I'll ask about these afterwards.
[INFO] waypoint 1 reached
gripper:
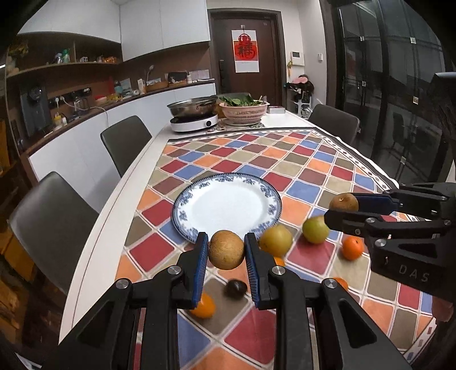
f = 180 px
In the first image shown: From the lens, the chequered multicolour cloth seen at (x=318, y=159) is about 491mm away.
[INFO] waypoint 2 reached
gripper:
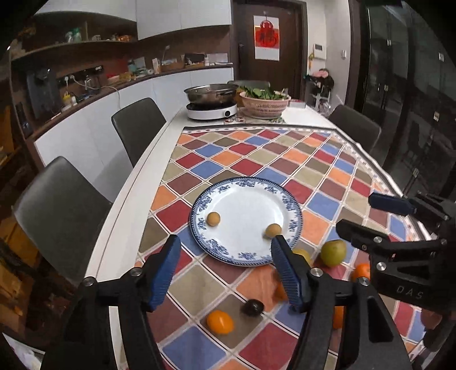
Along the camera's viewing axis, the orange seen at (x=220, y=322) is 181mm out.
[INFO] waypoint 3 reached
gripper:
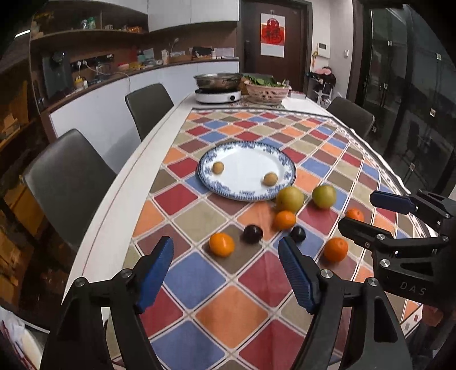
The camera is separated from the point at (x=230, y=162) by 409mm.
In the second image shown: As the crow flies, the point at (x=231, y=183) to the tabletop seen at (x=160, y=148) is 345mm.
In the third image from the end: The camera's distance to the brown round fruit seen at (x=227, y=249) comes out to 107mm.
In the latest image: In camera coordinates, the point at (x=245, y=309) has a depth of 187mm.
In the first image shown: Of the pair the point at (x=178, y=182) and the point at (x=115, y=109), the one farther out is the point at (x=115, y=109).
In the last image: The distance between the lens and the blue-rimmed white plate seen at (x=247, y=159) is 419mm.
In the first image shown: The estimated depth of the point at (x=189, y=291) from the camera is 69mm.
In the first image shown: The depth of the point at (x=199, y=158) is 560mm.
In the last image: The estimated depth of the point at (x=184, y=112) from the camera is 729mm.
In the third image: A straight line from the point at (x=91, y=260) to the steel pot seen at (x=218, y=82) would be 844mm long.
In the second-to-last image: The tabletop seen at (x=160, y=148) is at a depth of 590mm.
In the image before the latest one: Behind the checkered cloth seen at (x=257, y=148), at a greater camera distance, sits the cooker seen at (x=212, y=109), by 162mm.
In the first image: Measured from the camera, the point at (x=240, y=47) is 1734mm away.
